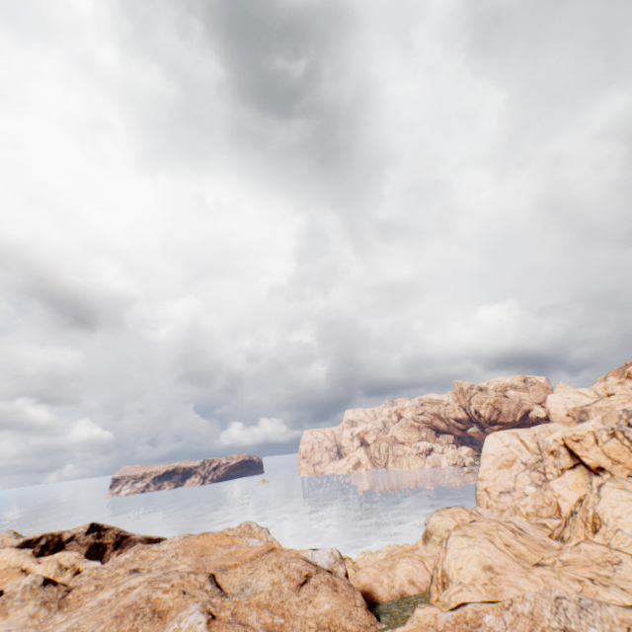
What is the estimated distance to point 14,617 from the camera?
29.0 meters

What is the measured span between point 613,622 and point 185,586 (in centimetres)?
2970

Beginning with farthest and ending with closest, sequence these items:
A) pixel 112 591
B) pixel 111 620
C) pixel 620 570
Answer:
pixel 112 591
pixel 111 620
pixel 620 570

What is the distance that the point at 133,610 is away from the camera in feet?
80.3

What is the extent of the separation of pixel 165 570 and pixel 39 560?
125ft

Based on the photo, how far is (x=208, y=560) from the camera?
37.1 metres

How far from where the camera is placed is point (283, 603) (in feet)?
89.9

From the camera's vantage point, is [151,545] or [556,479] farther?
[556,479]

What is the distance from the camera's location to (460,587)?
21734mm

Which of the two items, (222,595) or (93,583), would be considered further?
(93,583)

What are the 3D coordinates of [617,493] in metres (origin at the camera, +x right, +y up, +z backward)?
(28.92, -16.99, -30.30)

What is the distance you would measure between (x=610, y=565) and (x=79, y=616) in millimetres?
42287

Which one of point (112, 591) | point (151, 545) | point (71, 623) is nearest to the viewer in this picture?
point (71, 623)

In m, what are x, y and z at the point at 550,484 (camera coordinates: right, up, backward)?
(49.59, -35.60, -66.81)

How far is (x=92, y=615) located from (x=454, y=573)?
31226 millimetres

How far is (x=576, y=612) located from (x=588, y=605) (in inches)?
27.3

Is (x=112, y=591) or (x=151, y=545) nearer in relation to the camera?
(x=112, y=591)

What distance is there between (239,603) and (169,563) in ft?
56.6

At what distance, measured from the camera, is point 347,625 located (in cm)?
2519

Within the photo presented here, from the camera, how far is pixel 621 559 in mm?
22219

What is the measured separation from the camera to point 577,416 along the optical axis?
3034 inches

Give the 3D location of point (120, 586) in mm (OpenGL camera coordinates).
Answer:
(-20020, -27724, -32438)

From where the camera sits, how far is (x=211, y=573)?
30.3 metres
